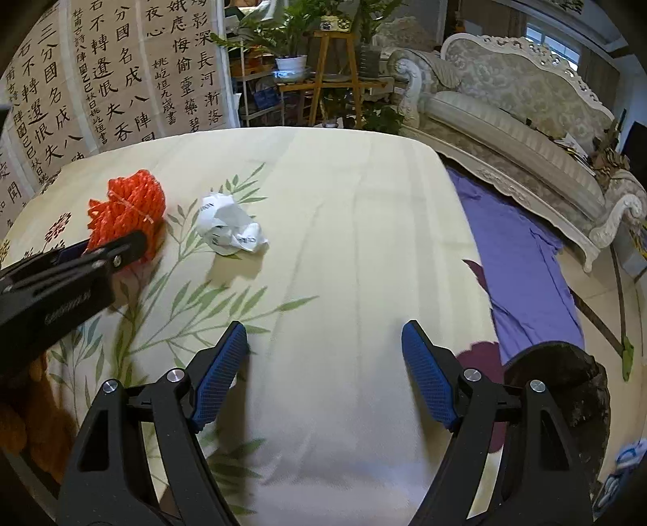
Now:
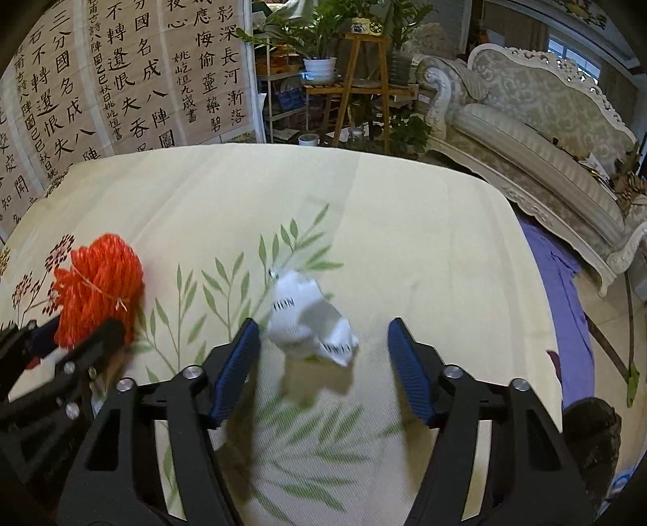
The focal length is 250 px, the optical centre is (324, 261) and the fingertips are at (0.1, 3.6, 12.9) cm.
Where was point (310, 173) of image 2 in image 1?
[255, 144]
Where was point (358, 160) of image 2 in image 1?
[296, 132]
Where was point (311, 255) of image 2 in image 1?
[244, 195]
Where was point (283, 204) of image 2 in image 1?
[230, 167]
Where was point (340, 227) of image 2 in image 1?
[270, 176]
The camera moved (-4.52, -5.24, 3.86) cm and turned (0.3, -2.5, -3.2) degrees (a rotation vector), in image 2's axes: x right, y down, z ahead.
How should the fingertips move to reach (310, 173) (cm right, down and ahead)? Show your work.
In image 1: (255, 144)
Lens distortion: too large to triangulate
Estimated depth ≈ 21.2 cm
Right of the camera ≈ -1.2 cm
Down from the camera ≈ -7.8 cm
Offset = (right, down, depth) − fingertips = (-1.2, -7.8, 21.2) − (0.1, 3.6, 12.9) = (-1.3, -11.4, 8.3) cm
Would closing now pinch that exact spot? no
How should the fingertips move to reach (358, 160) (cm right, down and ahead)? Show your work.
In image 1: (296, 132)
Lens distortion: too large to triangulate
Estimated depth ≈ 22.8 cm
Right of the camera ≈ 3.3 cm
Down from the camera ≈ -9.9 cm
Offset = (right, down, depth) − fingertips = (3.3, -9.9, 22.8) − (0.1, 3.6, 12.9) = (3.2, -13.5, 9.9) cm
Would closing now pinch that exact spot? no
